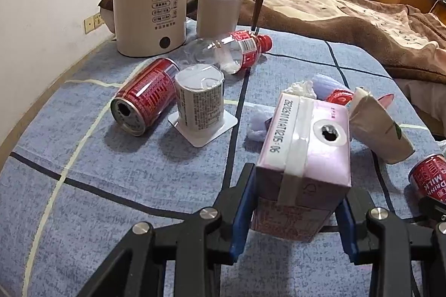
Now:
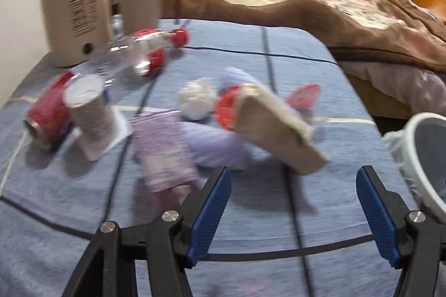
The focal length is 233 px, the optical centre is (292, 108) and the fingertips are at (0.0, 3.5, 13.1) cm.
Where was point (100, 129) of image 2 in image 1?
[211, 117]
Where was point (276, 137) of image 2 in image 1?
[382, 130]
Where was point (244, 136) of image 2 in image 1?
[356, 128]
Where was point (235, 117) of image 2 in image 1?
[352, 112]
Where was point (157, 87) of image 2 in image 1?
[252, 86]
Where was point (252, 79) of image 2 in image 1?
[342, 86]
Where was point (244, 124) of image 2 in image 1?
[358, 118]
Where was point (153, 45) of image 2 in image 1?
[247, 47]
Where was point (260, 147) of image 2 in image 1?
[358, 140]
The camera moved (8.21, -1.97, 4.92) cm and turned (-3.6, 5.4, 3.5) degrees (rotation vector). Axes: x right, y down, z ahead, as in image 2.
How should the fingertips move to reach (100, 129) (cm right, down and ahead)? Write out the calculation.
Match in image 1: (211, 117)
Lens distortion: too large to triangulate
Estimated depth: about 16.5 cm
Right of the camera: about -18.3 cm
Down from the camera: about 2.0 cm
From the fingertips = (right, down, depth) - fingertips = (-18.3, 2.0, 16.5) - (0.0, 3.5, 13.1) = (-18.3, -1.5, 3.4) cm
Between the fingers? no
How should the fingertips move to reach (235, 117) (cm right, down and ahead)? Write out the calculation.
Match in image 1: (352, 112)
Lens distortion: small
Without the rotation = (352, 112) rotated by (3.6, -5.4, -3.5) degrees = (329, 94)
Disparity in x = 329 - 235 = 94 px
Pixels from centre = 329 - 292 = 37 px
Depth = (focal length * move right - pixels from centre * move ahead) / disparity = (233 * 8.21 - 37 * 4.92) / 94 = (1912.93 - 182.04) / 94 = 1730.89 / 94 = 18.4 cm
Right of the camera = (x - centre x) * depth / focal length = (235 - 292) * 18.4 / 233 = -4.5 cm
Down from the camera = (y - centre y) * depth / focal length = (117 - 108) * 18.4 / 233 = 0.7 cm
From the fingertips = (right, down, depth) - fingertips = (-4.5, 0.7, 18.4) - (0.0, 3.5, 13.1) = (-4.5, -2.8, 5.3) cm
Between the fingers? no
